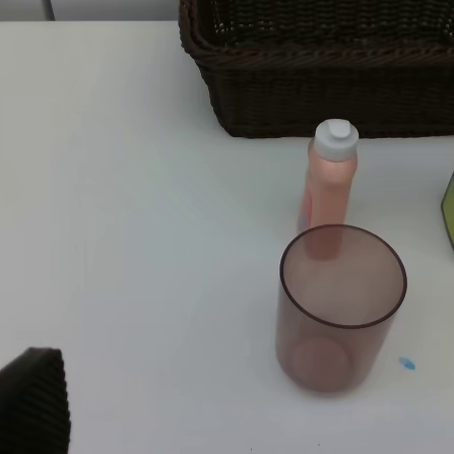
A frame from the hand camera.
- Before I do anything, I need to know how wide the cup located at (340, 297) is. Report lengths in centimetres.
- Looks like 6.5 cm.
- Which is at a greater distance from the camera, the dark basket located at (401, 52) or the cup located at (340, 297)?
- The dark basket is more distant.
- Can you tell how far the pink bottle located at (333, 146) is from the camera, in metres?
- It's roughly 0.389 m from the lens.
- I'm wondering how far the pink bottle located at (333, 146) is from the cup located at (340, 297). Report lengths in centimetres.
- My estimate is 9.4 cm.
